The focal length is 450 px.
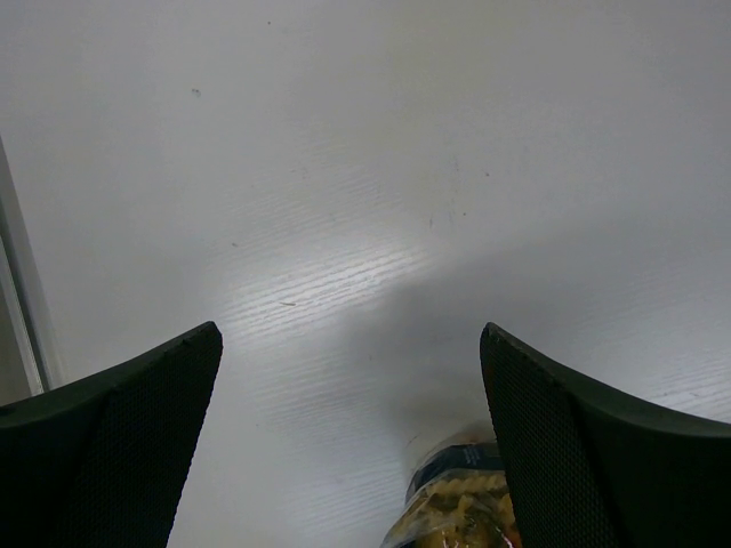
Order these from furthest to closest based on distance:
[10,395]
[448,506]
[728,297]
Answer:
1. [10,395]
2. [728,297]
3. [448,506]

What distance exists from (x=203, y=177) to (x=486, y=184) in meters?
0.201

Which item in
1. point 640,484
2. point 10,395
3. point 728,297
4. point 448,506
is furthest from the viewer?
point 10,395

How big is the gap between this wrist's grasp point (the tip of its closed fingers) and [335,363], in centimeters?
17.0

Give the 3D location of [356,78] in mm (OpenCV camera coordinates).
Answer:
(-6, -143, 318)

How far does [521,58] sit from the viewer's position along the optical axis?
31.0cm

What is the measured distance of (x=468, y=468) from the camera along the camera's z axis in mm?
226

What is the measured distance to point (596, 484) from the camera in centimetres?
7.2

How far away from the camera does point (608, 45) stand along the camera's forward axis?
306mm

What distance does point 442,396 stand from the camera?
307 mm

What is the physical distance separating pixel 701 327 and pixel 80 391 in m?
0.350

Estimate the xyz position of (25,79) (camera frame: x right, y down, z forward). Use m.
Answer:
(-0.258, -0.151, 0.337)

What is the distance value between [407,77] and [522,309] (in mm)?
182

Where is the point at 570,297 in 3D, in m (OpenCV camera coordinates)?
(0.139, 0.013, 0.303)

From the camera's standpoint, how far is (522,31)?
0.311 metres

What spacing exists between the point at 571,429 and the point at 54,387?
36.7cm

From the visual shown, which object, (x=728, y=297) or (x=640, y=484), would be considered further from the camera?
(x=728, y=297)

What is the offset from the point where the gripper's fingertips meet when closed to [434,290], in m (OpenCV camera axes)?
(0.054, -0.008, 0.160)

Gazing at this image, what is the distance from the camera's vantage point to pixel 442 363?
308 mm

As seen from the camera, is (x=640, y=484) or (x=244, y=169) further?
(x=244, y=169)

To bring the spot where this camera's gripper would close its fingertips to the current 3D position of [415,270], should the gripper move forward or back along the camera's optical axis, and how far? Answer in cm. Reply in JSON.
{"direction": "forward", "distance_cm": 16.1}

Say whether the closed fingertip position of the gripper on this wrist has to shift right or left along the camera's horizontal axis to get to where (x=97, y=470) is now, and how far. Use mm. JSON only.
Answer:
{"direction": "left", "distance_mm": 42}

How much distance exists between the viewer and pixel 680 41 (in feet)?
0.994

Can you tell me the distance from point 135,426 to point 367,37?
0.308m

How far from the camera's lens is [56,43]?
336mm

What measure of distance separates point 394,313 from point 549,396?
0.727 feet
